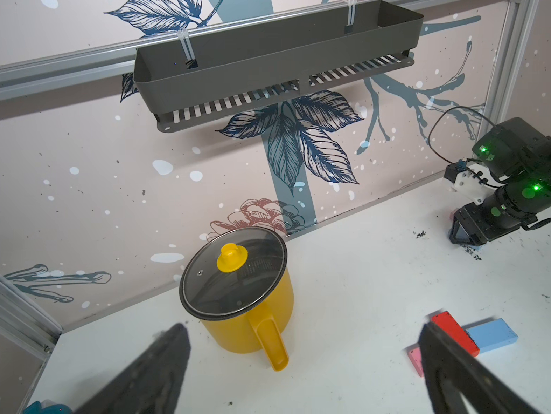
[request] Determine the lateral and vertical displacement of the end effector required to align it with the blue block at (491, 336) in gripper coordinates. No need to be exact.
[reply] Right: 11 inches, down: 9 inches.
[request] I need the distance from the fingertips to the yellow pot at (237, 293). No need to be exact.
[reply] 10 inches.
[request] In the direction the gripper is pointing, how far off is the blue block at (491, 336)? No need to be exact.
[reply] 6 inches.
